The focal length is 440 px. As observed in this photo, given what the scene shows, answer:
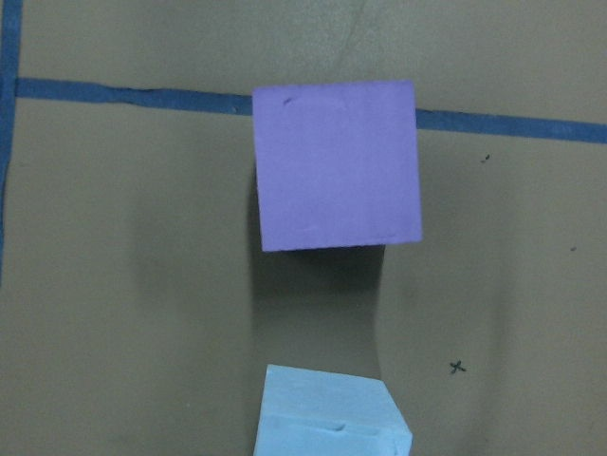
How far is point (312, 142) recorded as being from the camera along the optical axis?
0.540 feet

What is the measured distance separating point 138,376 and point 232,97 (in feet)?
0.49

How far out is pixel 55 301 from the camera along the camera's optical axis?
0.22 metres

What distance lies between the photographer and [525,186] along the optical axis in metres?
0.23

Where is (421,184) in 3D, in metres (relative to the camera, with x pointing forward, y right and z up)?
(0.227, 0.060, 0.022)

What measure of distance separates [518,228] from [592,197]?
43mm

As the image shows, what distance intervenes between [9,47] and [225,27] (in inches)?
4.28

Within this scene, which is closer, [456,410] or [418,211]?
[418,211]

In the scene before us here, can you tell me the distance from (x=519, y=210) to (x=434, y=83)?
3.12 inches

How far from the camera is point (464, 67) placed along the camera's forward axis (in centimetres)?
22.7

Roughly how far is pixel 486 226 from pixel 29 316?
0.779ft

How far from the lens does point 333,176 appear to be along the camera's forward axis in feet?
0.54

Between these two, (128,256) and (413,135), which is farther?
(128,256)

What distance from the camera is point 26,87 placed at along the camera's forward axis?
0.722 feet

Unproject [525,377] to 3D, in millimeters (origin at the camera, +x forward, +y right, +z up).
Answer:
(229, 116, -79)

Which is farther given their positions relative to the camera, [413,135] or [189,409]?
[189,409]

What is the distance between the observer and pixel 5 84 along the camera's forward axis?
0.22 m

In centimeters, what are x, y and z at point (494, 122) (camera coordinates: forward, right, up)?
(22.8, 9.9, 5.4)

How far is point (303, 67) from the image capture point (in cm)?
22.4

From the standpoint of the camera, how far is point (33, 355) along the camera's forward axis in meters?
0.22

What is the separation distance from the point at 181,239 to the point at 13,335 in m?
0.10
